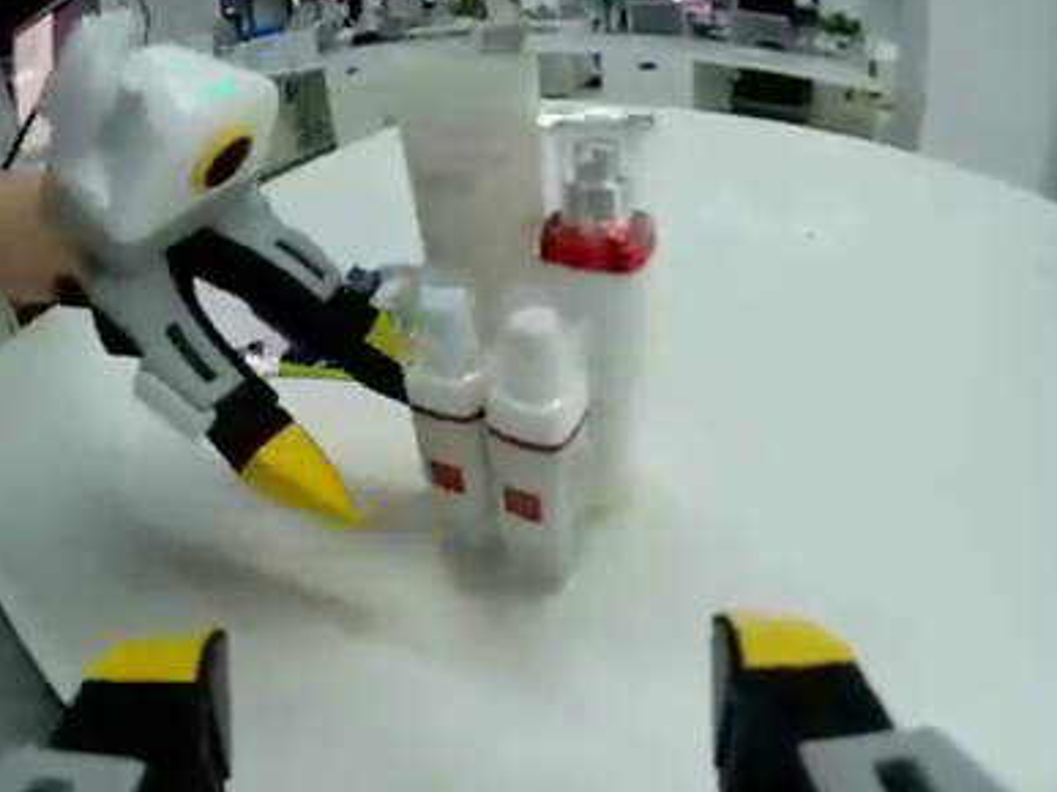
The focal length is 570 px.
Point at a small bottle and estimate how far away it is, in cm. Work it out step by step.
Location: (539, 397)
Edges: (489, 441), (576, 449)
Size in the image = √((576 - 489)² + (449 - 441)²) = 87 px
Real size ≈ 2.8 cm
Distance from the camera = focal length × real size / size in the image = 570 × 2.8 / 87 = 18.3 cm
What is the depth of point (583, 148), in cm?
17.2
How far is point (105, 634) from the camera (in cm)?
20.7
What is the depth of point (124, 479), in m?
0.294
